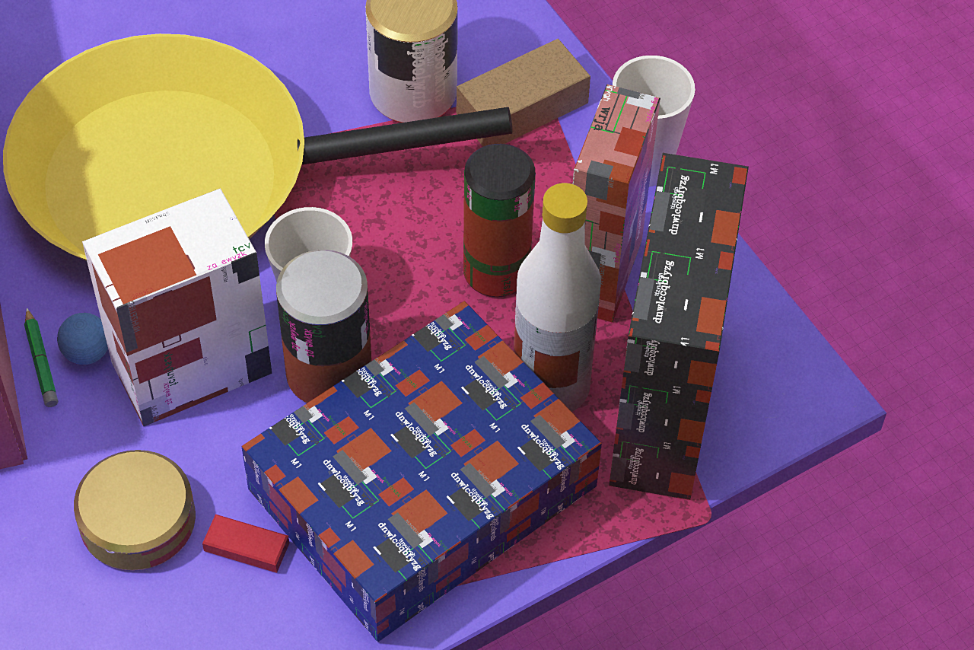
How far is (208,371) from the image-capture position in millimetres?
1575

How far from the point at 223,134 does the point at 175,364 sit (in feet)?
0.894

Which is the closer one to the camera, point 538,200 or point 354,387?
point 354,387

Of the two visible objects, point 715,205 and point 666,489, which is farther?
point 666,489

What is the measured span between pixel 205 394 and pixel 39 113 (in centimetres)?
29.8

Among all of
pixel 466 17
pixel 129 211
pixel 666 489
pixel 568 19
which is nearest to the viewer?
pixel 666 489

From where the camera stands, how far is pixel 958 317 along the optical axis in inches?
106.48

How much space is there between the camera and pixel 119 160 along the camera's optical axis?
172.7 centimetres

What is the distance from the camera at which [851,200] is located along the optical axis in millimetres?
2807

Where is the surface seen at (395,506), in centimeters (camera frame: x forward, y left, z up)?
(148.2, 6.5, -12.8)

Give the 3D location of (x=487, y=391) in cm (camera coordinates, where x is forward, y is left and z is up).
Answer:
(153.7, 0.0, -4.9)

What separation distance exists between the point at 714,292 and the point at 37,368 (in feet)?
1.753

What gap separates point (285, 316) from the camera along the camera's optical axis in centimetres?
151.5

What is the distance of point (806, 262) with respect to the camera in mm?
2749

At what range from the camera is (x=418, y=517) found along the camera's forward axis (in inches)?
58.16

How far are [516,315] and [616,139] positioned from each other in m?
0.147

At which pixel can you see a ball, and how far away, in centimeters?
[82,339], 159.2 centimeters

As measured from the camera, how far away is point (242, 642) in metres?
1.493
